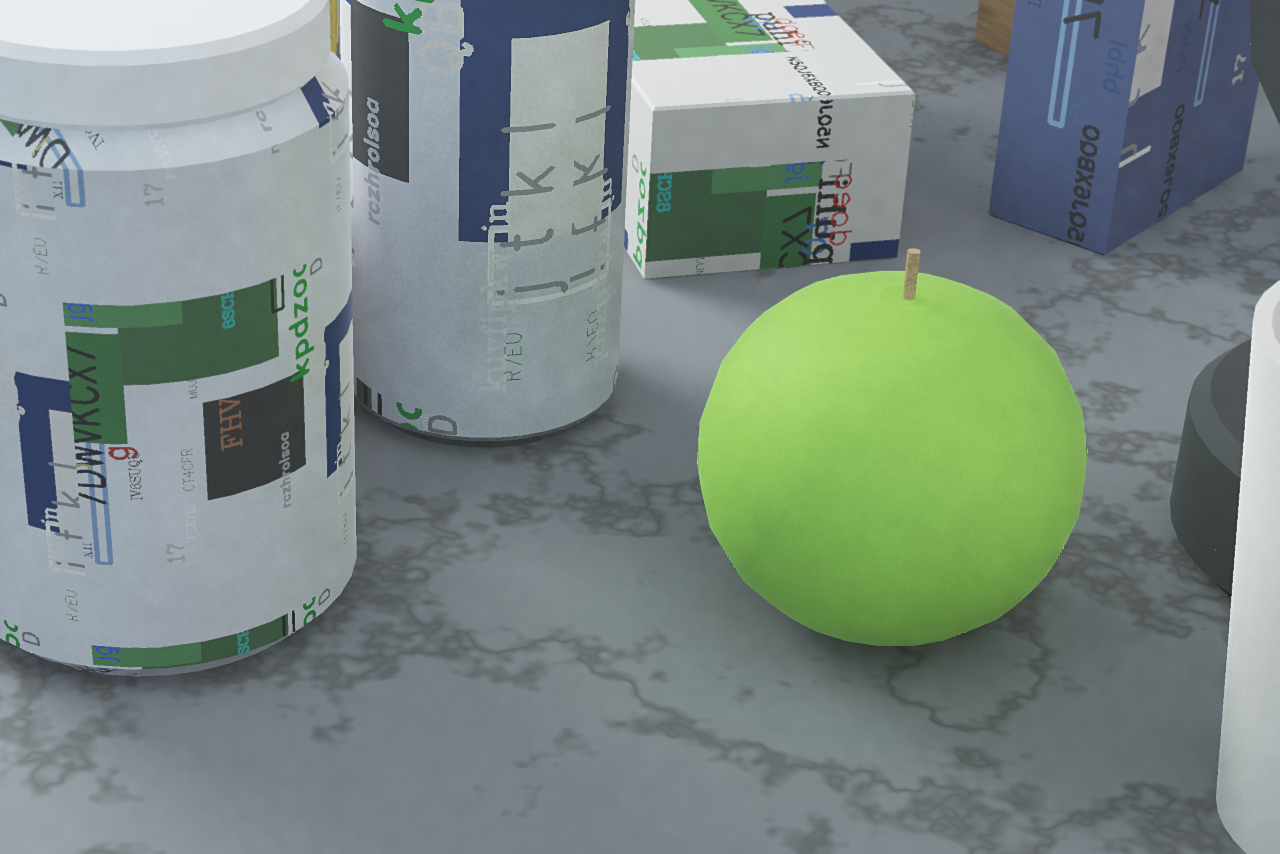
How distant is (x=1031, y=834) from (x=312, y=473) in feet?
0.506

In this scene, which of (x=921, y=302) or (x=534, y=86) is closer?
(x=921, y=302)

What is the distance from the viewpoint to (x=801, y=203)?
0.637 metres

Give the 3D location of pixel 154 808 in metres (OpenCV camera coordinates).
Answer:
(-0.089, 0.070, 0.437)

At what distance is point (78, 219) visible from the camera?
1.364ft

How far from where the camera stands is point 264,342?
441mm

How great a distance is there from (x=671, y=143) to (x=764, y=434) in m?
0.175

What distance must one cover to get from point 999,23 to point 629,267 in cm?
21.6

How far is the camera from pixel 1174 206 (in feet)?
2.256

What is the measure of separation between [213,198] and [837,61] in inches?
10.52

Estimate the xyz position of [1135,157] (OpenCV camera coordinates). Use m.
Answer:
(0.137, -0.074, 0.655)

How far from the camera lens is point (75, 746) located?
17.78 inches

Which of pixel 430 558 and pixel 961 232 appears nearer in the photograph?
pixel 430 558

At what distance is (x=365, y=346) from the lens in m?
0.552

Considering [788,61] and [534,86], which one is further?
[788,61]

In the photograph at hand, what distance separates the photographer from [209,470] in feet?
1.464

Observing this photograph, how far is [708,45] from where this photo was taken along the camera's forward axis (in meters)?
0.652

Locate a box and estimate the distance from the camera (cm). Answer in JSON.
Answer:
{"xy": [760, 140], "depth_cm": 62.4}
